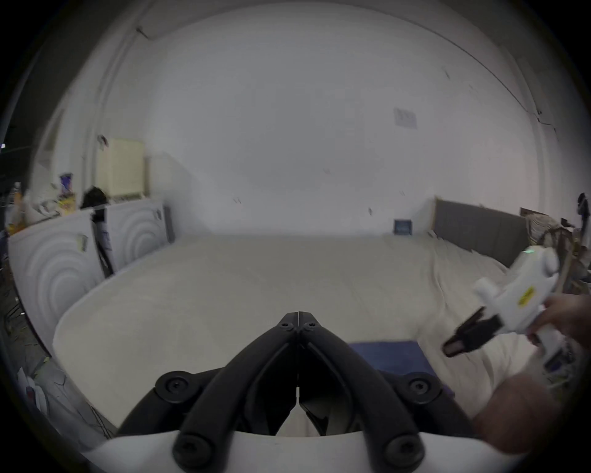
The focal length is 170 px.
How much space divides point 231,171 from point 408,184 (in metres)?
1.355

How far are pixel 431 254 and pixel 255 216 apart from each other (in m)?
1.154

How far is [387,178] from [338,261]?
2.790 ft

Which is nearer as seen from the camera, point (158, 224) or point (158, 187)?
point (158, 224)

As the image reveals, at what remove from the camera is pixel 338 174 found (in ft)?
3.804

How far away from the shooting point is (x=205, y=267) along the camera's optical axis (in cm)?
66.6

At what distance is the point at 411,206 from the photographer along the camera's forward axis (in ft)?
3.961

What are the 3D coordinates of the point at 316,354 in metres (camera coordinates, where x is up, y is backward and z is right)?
(-0.052, -0.067, 0.009)

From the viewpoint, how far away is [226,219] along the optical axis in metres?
1.245

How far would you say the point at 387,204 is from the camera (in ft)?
3.961

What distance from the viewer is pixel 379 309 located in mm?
429

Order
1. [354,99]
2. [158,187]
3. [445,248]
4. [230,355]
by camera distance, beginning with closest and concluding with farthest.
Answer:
[230,355]
[445,248]
[354,99]
[158,187]

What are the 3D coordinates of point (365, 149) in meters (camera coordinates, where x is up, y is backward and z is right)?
(0.639, -1.108, 0.505)

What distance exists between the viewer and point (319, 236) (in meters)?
1.265

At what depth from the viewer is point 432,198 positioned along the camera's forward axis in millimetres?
1183

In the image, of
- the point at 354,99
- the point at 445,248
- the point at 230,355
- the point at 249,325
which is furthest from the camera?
the point at 354,99

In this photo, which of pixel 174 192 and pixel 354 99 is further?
pixel 174 192

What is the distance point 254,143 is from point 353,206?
845 millimetres

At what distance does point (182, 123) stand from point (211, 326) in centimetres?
152.9

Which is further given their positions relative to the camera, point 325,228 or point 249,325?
point 325,228

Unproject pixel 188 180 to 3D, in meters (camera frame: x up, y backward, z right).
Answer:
(0.445, -1.170, -0.845)

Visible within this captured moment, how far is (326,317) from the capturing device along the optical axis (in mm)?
414

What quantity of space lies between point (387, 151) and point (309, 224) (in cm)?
82.4
